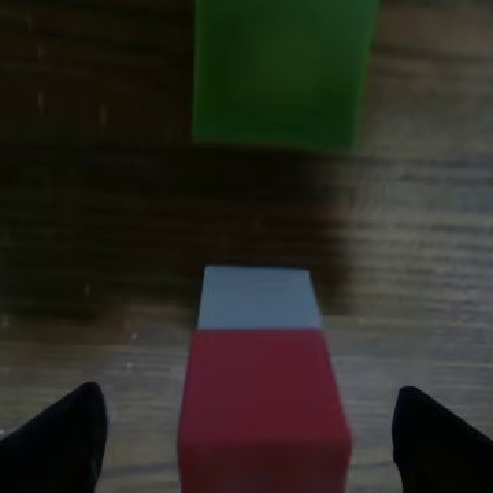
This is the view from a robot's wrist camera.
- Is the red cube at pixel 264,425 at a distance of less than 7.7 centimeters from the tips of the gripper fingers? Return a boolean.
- True
